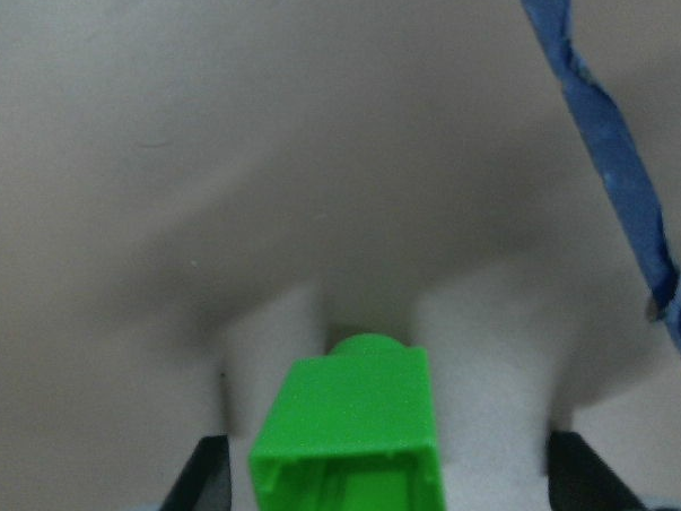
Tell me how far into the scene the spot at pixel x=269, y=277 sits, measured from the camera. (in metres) 0.139 m
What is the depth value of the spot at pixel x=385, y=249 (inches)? 5.3 in
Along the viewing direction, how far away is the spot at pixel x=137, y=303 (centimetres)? 14.5 cm
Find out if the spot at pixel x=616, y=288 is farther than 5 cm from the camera yes
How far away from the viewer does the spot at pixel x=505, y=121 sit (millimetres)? 124 mm
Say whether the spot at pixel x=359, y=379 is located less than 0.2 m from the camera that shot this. yes
